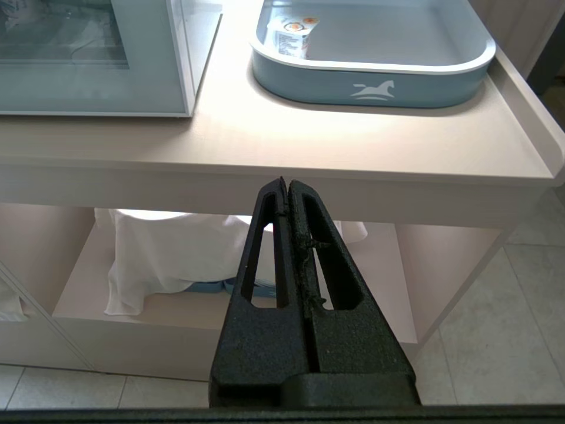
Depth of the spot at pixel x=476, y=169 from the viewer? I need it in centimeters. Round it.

46 centimeters.

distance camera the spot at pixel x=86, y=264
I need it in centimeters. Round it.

92 centimeters.

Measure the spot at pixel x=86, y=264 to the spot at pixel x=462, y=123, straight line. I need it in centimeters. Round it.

87 centimeters.

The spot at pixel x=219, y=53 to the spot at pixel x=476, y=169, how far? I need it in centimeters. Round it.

42 centimeters.

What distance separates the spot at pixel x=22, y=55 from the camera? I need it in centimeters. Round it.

43 centimeters.

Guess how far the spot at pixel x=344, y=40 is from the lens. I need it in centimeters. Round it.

66 centimeters.

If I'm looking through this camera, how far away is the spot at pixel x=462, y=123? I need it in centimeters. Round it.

52 centimeters.

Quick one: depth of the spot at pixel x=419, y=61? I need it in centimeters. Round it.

62 centimeters.

